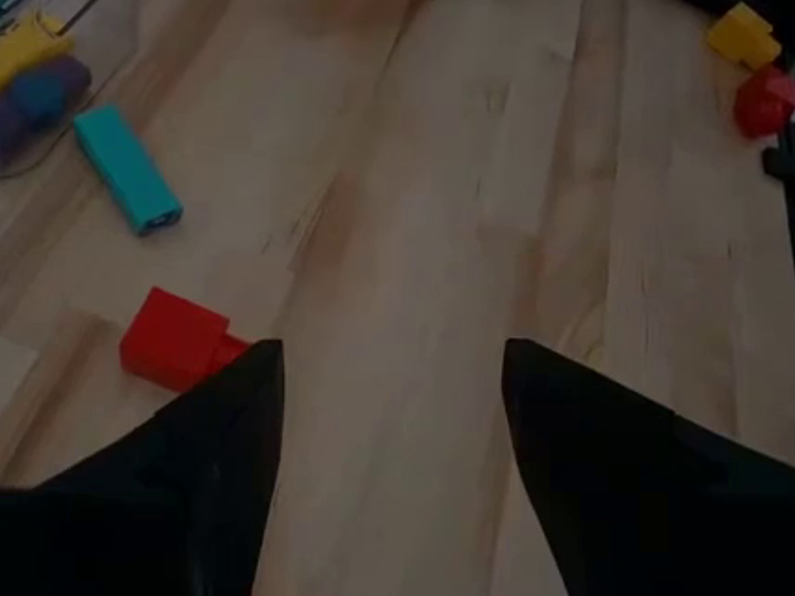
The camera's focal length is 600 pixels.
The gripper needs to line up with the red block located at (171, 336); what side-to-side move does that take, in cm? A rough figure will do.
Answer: 9 centimetres left
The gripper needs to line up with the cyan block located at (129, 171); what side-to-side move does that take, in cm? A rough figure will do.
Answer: 12 centimetres left
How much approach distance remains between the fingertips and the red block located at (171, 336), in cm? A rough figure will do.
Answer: ~14 centimetres
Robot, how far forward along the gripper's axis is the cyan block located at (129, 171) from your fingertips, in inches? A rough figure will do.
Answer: ~8 inches
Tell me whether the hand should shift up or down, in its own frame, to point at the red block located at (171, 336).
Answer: down
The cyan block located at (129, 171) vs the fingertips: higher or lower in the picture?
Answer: higher
